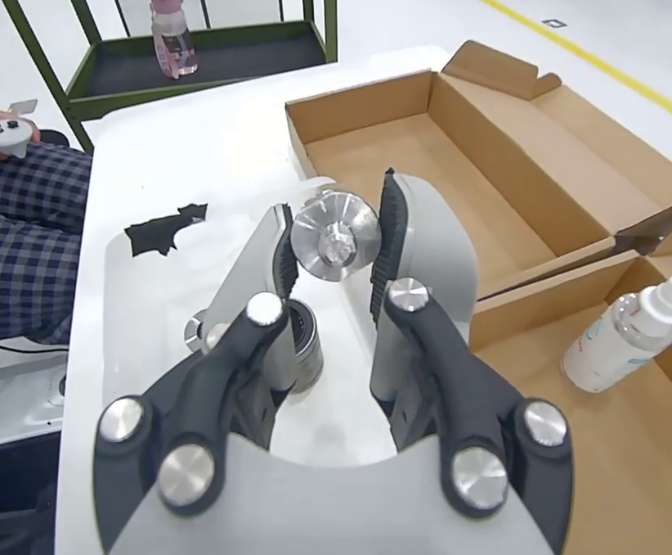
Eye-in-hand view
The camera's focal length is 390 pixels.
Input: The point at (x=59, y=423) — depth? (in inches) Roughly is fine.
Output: 22 in, roughly.
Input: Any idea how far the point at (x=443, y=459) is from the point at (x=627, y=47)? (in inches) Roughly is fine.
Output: 108 in or so.
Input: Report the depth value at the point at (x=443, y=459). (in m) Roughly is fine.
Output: Close to 0.07 m.
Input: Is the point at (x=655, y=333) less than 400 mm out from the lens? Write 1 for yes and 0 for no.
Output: 1
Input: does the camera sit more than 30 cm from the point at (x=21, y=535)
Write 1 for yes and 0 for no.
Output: 1
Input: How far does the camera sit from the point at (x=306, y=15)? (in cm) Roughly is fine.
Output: Close to 108 cm.
